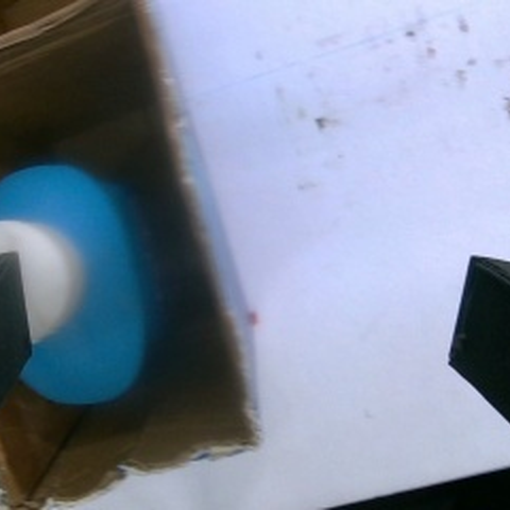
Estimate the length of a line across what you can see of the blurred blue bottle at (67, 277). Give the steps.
Actual size: about 8.0 cm
Endpoints: (4, 177), (133, 383)
Apparent size = sqrt((133 - 4)^2 + (383 - 177)^2) = 243 px
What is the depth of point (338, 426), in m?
0.317
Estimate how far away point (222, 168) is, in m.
0.303
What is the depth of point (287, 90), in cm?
29.5
